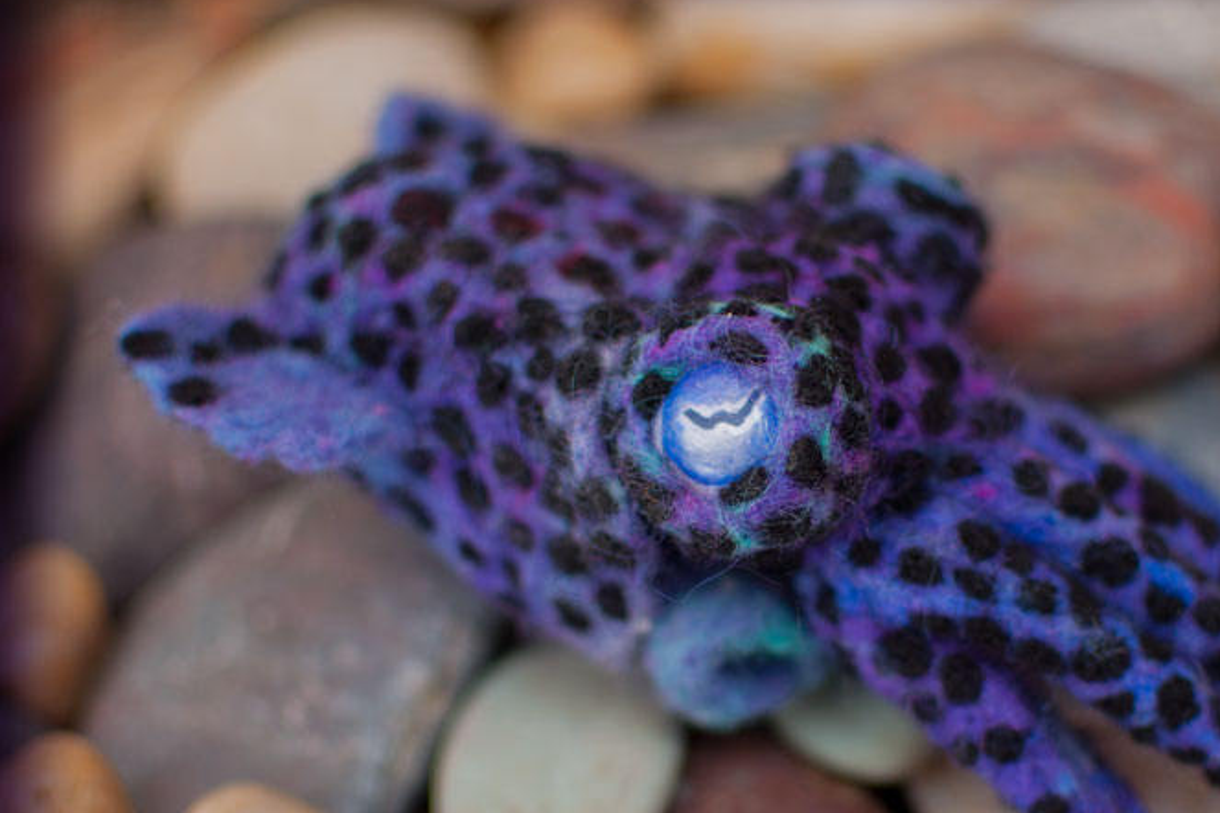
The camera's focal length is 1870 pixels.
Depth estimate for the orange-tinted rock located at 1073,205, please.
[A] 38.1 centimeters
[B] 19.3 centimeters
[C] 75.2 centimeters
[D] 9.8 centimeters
B
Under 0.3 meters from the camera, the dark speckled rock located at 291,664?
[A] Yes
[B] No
A
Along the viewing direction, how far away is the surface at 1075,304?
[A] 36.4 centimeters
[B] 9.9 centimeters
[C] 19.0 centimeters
C
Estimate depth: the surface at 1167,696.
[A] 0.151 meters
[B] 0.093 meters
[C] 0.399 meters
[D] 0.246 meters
A
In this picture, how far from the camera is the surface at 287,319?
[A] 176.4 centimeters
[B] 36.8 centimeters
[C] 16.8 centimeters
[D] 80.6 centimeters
C
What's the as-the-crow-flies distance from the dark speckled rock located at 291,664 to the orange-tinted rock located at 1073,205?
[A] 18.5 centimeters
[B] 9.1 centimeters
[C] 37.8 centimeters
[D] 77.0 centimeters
B
